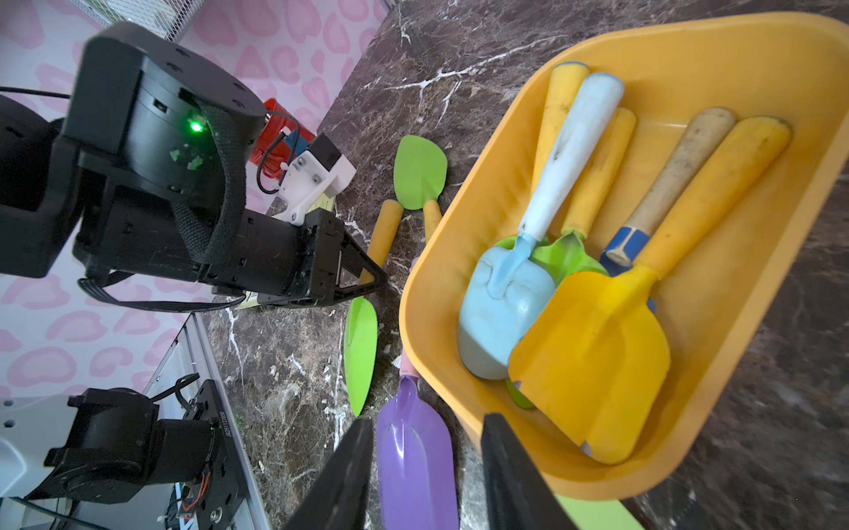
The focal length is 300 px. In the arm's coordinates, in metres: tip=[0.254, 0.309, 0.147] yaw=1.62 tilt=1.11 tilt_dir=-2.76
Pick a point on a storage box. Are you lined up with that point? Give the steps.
Storage box: at (743, 321)
Spot straight below the gripper: (538, 448)
Error right in the picture ≈ 0.103 m
Error up in the picture ≈ 0.037 m
Picture right, in the arm's axes = (cos(yaw), sin(yaw)) = (cos(1.62), sin(1.62)) = (-0.049, 0.999)
Picture up, in the arm's axes = (-sin(yaw), cos(yaw)) = (-0.999, -0.049)
Move = error right × picture right + error up × picture up = 0.103 × (-0.049, 0.999) + 0.037 × (-0.999, -0.049) = (-0.042, 0.101) m
Goal = tip + move = (0.254, 0.309) + (-0.042, 0.101) = (0.212, 0.410) m
Distance to move = √((-0.042)² + 0.101²) = 0.109 m
Lined up (within 0.02 m)? 0.109 ≥ 0.02, so no
